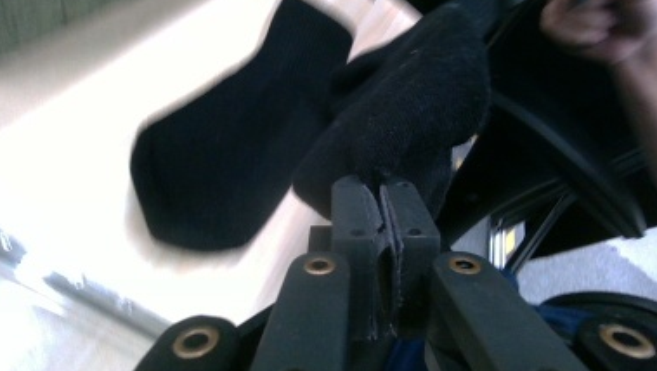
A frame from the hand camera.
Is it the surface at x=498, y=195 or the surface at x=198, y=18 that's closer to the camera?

the surface at x=198, y=18

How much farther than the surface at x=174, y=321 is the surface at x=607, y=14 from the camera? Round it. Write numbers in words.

three inches

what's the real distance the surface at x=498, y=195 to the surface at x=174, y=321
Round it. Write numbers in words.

fifteen inches

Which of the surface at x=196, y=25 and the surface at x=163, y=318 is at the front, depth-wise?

the surface at x=163, y=318

